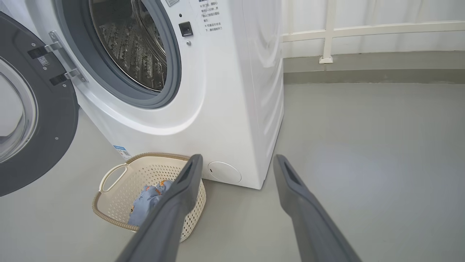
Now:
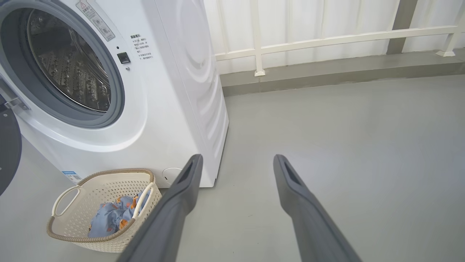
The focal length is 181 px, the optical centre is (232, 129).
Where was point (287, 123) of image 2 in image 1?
[357, 125]
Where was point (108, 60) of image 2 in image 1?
[168, 31]
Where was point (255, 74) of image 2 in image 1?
[321, 61]
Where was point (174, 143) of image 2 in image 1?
[228, 136]
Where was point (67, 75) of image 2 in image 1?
[125, 49]
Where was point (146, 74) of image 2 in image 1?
[210, 50]
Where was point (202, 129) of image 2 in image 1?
[260, 123]
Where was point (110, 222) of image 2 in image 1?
[152, 208]
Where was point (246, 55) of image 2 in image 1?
[311, 38]
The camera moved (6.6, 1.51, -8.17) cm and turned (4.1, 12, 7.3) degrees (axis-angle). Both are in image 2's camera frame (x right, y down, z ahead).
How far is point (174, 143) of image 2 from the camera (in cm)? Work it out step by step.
Match in image 1: (228, 136)
Lens distortion: small
Corrected for the turn = (228, 136) rotated by (-4.1, -12, -7.3) degrees = (191, 152)
Shift in x = 191 − 174 = 17 px
Pixels from centre = 191 − 232 = -41 px
Depth = (focal length × move right − pixels from centre × move ahead) ÷ shift = (181 × 6.6 − (-41) × (-8.17)) ÷ 17 = (1194.6 − 334.97) ÷ 17 = 859.63 ÷ 17 = 50.6 cm
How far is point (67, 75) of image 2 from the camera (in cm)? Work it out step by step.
Match in image 1: (125, 49)
Lens distortion: too large to triangulate
Depth ≈ 55.1 cm
